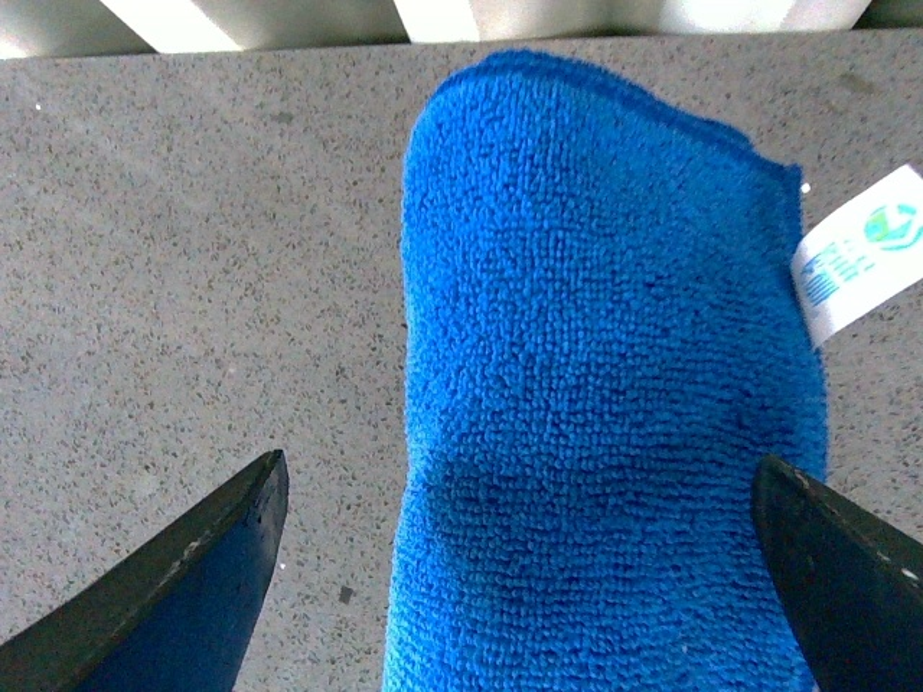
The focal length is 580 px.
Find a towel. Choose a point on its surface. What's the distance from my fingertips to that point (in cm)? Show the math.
Where the fingertips would meet: pixel (511, 475), depth ≈ 10.2 cm
Towel: pixel (610, 356), depth ≈ 10.4 cm
Ahead = object depth - fingertip depth = 10.4 - 10.2 = 0.2 cm
Right of the fingertips ≈ 1.8 cm
Down from the fingertips ≈ -2.1 cm
Straight-line distance = √(ahead² + right² + down²) = √(0.2² + 1.8² + (-2.1)²) = 2.8 cm
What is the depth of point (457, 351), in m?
0.109
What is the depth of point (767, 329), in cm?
11.4
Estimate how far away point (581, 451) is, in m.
0.101
